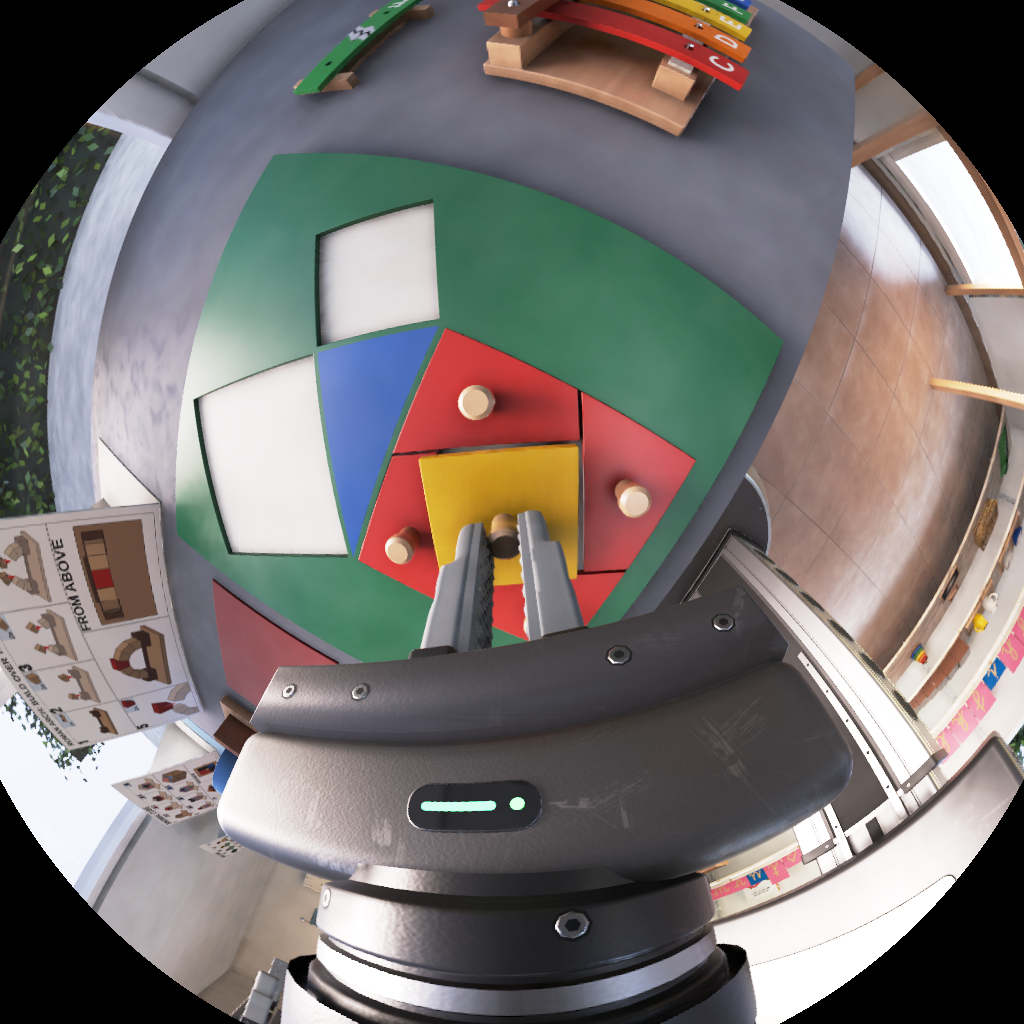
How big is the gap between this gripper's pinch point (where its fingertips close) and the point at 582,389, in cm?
7.7

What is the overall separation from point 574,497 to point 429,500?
0.215ft

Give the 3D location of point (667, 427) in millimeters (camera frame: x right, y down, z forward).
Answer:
(76, -41, 155)

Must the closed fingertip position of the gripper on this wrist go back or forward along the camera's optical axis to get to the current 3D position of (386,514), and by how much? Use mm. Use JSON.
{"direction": "forward", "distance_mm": 29}

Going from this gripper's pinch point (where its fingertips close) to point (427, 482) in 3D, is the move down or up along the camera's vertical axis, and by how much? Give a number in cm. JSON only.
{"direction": "up", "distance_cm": 2.4}

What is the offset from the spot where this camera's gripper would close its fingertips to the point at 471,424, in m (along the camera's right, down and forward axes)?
(-0.016, -0.053, 0.009)

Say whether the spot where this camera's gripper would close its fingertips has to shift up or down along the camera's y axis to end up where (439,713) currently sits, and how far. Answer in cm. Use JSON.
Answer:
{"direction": "down", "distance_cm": 2.4}

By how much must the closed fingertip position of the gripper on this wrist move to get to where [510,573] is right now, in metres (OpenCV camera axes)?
(0.002, 0.020, 0.020)

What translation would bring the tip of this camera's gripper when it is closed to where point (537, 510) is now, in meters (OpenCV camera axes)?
(0.014, -0.012, 0.006)

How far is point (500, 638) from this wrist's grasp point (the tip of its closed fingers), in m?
0.085

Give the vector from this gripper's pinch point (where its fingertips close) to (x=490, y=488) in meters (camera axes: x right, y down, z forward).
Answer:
(-0.007, -0.021, 0.001)

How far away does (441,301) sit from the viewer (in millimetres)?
143

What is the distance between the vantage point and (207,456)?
0.606 feet

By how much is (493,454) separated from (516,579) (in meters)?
0.066

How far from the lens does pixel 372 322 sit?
15.2 centimetres

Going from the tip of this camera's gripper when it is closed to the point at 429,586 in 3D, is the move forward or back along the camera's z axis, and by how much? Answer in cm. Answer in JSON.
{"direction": "forward", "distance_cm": 4.2}

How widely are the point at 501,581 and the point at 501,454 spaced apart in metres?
0.066

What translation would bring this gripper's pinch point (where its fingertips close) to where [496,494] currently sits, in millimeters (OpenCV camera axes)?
(-4, -19, 2)

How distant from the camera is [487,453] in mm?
146

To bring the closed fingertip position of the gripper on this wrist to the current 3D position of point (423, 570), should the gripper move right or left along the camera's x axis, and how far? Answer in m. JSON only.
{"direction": "left", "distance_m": 0.047}
